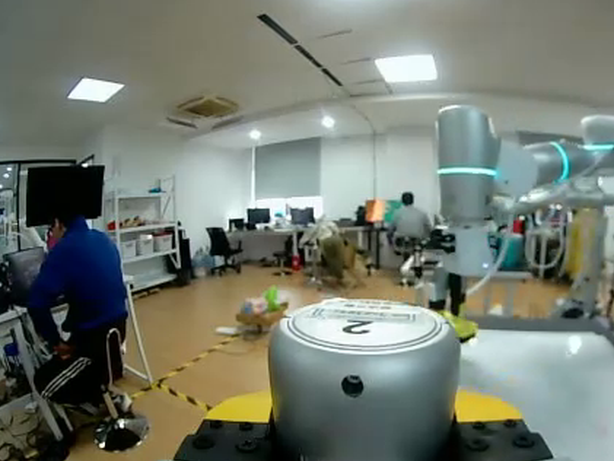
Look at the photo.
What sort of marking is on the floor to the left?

There is yellow and black striped tape on the floor.

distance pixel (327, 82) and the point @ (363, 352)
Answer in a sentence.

In the real scene, pixel (327, 82) and the point @ (363, 352) are separated by 3.90m, point to point.

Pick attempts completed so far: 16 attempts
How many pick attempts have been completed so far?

So far, 16 attempts have been completed.

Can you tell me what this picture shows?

It shows a bright workshop or office with robot arms on the right, people at desks, and a round grey piece of the robot close to the camera.

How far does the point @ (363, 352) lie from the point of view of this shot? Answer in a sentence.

Looking through the camera, the point @ (363, 352) is about 0.06m away.

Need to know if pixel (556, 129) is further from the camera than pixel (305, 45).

yes

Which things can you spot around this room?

Robot arms, desks, monitors, chairs, shelves, people, ceiling lights

